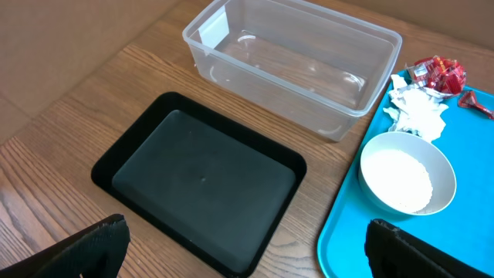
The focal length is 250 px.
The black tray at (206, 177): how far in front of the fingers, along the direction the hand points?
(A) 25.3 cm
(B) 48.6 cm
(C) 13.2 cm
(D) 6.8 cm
(A)
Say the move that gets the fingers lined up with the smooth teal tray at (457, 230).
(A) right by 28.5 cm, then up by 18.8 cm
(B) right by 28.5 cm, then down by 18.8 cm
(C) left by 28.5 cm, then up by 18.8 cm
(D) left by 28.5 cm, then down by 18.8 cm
(B)
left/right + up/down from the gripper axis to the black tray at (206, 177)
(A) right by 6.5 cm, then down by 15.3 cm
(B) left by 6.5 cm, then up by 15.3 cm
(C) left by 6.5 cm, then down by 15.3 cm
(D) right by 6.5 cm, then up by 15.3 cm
(C)
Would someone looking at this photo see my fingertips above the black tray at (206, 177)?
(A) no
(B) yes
(A)
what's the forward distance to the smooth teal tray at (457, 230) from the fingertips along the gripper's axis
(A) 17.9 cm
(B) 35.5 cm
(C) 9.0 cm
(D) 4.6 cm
(A)
